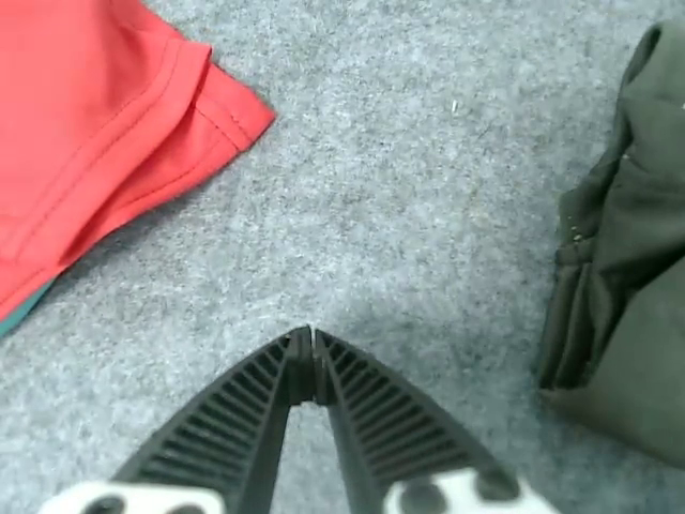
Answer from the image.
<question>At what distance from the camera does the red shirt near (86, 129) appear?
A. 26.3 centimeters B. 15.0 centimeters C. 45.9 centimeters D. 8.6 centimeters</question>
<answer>B. 15.0 centimeters</answer>
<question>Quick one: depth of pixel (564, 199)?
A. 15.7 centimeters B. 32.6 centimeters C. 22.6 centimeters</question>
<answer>A. 15.7 centimeters</answer>
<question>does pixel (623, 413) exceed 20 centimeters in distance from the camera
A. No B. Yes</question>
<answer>A. No</answer>
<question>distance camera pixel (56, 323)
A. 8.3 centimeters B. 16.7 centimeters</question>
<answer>B. 16.7 centimeters</answer>
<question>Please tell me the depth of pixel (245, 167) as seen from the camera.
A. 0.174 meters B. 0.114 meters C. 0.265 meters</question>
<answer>A. 0.174 meters</answer>
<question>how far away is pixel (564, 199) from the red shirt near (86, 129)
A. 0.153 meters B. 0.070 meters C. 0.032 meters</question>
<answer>A. 0.153 meters</answer>
